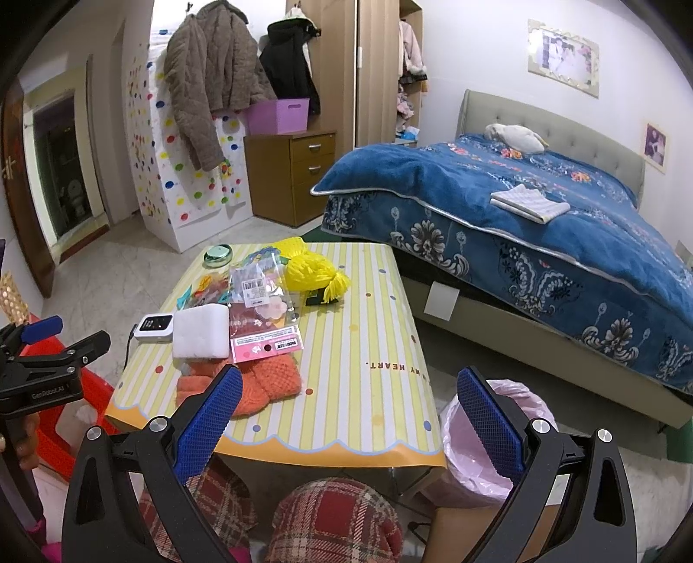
Say which is nearer to the lens: the bed near (542, 225) or pixel (154, 414).
Answer:
pixel (154, 414)
Say the depth of the table near (360, 338). [millimeters]
Answer:
390
How far is the pink bag near (465, 450) from me, looking through this camera (millimeters)?
Answer:
494
i need the depth for pixel (258, 339)
[millimeters]
Answer:
330
Give me the depth of pixel (521, 285). [millimeters]
Answer:
543
Please report the distance between the lens and pixel (139, 243). [millimeters]
Answer:
1583
Camera distance of pixel (257, 119) (millimeters)?
Answer:
1316
What's the range from the camera to pixel (356, 173) (millimeters)?
Answer:
613
